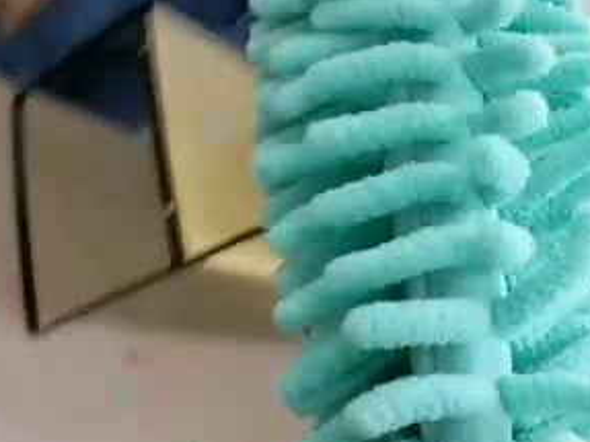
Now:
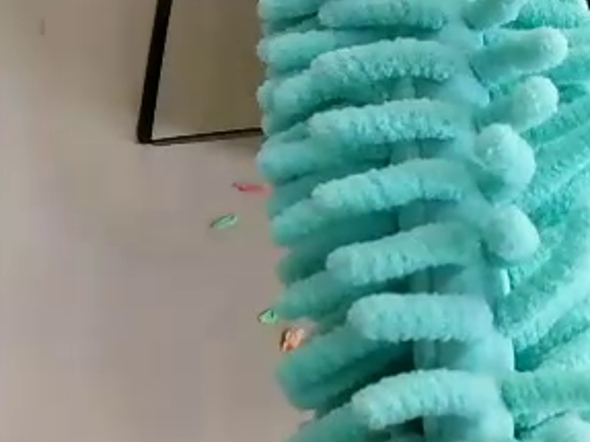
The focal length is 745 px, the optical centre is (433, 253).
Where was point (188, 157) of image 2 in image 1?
[74, 339]
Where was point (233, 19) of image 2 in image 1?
[84, 220]
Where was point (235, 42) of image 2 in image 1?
[91, 238]
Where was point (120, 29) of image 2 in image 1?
out of view
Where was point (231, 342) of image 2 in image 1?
out of view
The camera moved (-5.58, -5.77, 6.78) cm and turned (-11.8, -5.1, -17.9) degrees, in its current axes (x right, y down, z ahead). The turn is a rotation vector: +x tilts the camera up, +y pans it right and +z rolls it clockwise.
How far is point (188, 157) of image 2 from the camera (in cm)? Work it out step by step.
Same point in image 1: (74, 339)
Lens distortion: too large to triangulate
Depth by eye ≈ 47.6 cm
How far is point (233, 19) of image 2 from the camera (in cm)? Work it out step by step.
Same point in image 1: (84, 220)
Lens distortion: too large to triangulate
Depth by eye ≈ 51.0 cm
